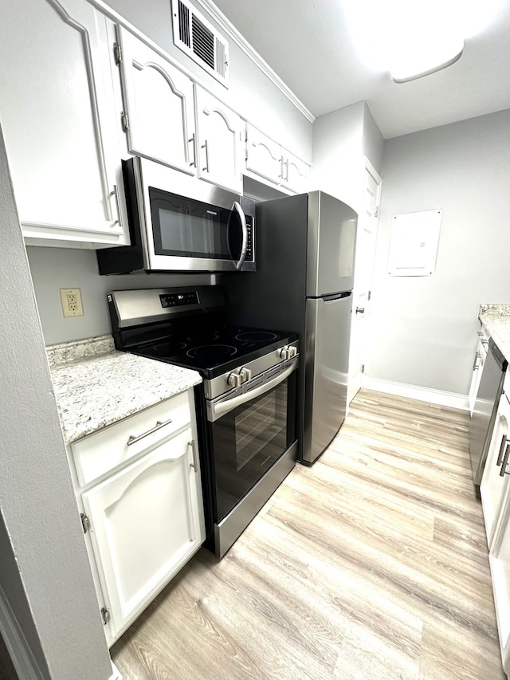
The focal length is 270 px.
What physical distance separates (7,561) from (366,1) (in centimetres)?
242

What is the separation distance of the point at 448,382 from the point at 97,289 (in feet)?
9.85

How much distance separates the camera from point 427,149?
7.91 feet

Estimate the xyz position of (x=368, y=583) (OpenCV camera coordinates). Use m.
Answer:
(0.48, 1.03, 1.15)

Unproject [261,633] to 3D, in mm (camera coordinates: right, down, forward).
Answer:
(25, 1061, 988)

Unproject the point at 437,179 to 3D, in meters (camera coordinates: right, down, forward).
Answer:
(1.61, -1.42, 2.42)

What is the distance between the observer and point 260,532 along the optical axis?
1.38 meters

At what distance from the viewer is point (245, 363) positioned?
1172 mm

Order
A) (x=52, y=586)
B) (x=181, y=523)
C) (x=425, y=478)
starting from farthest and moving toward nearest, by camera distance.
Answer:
(x=425, y=478) > (x=181, y=523) > (x=52, y=586)

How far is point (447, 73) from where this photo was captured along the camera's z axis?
1.74 meters

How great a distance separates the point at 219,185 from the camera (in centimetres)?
145

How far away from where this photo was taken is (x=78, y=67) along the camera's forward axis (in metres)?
0.90

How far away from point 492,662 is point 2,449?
62.9 inches

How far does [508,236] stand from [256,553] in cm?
295

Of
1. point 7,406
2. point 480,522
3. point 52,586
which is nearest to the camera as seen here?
point 7,406

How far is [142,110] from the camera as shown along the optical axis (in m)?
1.08

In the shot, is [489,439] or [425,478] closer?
[489,439]

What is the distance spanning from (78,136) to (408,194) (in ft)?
8.80

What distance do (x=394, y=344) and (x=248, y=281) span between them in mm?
1890

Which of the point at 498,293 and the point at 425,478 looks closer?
the point at 425,478

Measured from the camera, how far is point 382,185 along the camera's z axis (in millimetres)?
2654

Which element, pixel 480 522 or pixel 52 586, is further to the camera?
pixel 480 522

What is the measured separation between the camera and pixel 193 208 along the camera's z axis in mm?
1246
